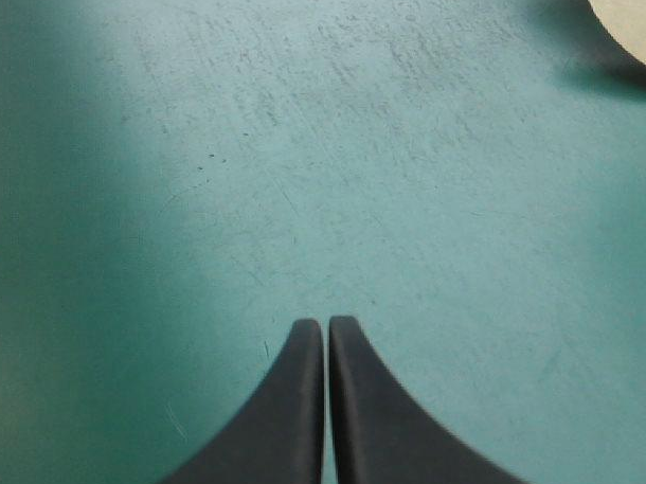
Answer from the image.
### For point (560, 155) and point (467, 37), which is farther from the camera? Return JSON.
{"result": "point (467, 37)"}

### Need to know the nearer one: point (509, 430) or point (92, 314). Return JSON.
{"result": "point (509, 430)"}

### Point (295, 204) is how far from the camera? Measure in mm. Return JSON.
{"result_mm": 334}

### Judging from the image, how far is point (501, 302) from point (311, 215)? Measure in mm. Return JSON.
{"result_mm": 122}

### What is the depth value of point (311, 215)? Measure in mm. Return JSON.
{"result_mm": 329}

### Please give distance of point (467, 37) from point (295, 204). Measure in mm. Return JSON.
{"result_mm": 222}

